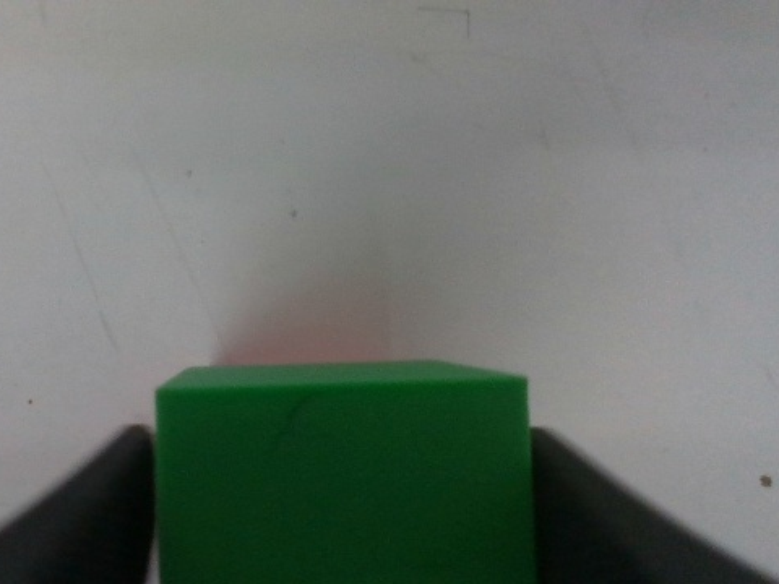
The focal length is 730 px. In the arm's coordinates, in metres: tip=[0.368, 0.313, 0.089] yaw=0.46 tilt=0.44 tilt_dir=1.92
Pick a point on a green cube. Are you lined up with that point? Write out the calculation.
Green cube: at (341, 472)
Spot straight below the gripper: (330, 486)
Gap right in the image ≈ -0.001 m
Gap up in the image ≈ 0.005 m
Image right, in the arm's axes = (cos(yaw), sin(yaw)) = (cos(0.46), sin(0.46)) = (0.896, 0.444)
Image up, in the arm's axes = (-sin(yaw), cos(yaw)) = (-0.444, 0.896)
Move = gap right · image right + gap up · image up = -0.001 · (0.896, 0.444) + 0.005 · (-0.444, 0.896) = (-0.003, 0.004) m
Target = tip + move = (0.368, 0.313) + (-0.003, 0.004) = (0.365, 0.317) m
Distance to move = √((-0.003)² + 0.004²) = 0.005 m
Lined up (within 0.02 m)? 0.005 < 0.02, so yes
